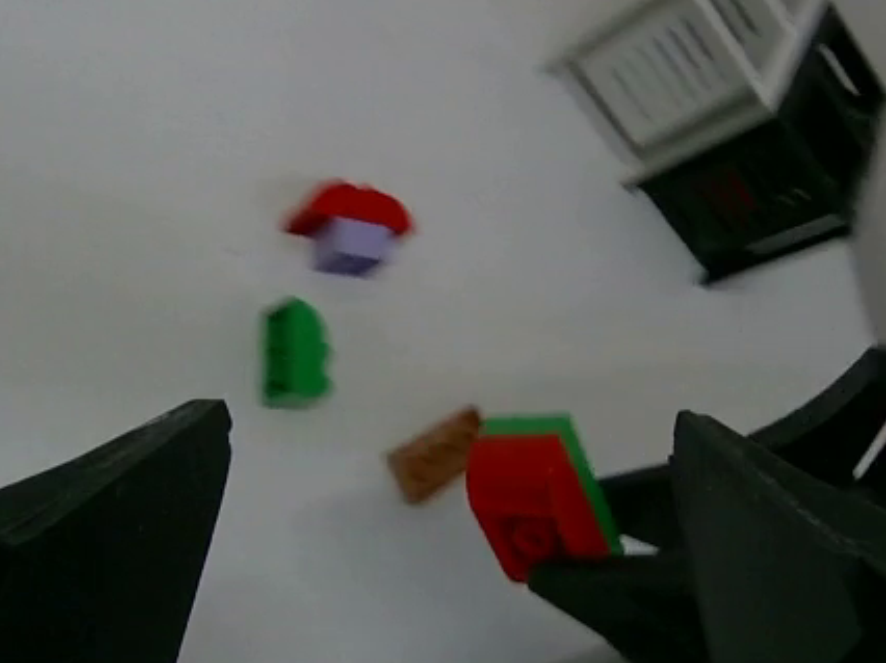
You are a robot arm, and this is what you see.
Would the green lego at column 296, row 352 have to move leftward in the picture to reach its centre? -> no
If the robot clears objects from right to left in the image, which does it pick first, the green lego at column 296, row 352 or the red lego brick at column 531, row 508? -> the red lego brick
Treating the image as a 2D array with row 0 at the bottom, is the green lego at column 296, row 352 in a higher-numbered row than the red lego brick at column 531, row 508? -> yes
